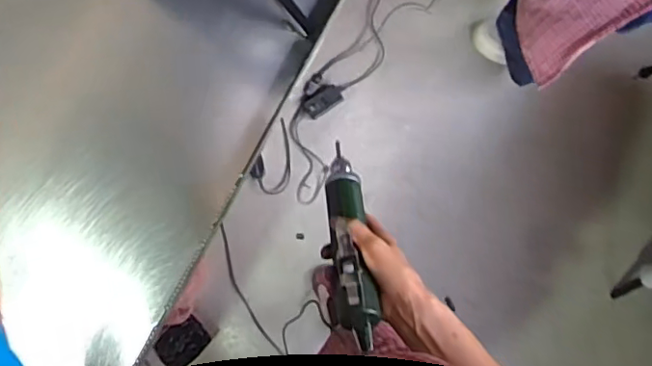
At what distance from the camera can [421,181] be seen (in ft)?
5.268

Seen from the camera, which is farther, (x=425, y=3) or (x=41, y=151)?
(x=425, y=3)

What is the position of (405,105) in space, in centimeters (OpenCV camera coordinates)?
(21.1, -20.6, 156.4)

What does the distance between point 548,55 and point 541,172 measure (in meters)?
0.721

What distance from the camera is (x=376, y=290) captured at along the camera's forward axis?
58.4 cm

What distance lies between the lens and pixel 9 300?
1057 mm

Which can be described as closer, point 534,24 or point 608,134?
point 534,24

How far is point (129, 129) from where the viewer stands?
110.8 centimetres

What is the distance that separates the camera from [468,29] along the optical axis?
1.541 metres

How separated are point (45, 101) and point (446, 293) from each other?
112.0 centimetres

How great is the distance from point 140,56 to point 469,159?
35.92 inches

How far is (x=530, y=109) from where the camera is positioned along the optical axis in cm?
161.6

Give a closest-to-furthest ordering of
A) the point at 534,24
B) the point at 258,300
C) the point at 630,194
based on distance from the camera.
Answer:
the point at 534,24, the point at 258,300, the point at 630,194

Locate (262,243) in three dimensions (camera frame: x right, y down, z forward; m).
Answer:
(-0.164, 0.156, 1.522)

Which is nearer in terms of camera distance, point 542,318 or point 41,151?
point 41,151

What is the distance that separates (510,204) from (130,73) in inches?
42.01

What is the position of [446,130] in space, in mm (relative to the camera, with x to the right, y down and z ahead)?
(319, -140, 1570)

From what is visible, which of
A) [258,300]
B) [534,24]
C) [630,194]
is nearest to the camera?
[534,24]

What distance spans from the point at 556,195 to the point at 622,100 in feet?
1.002

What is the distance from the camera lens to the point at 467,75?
5.132 feet

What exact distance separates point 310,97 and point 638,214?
38.50 inches

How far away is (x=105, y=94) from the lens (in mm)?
1077

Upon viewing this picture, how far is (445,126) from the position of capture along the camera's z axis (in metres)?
1.569
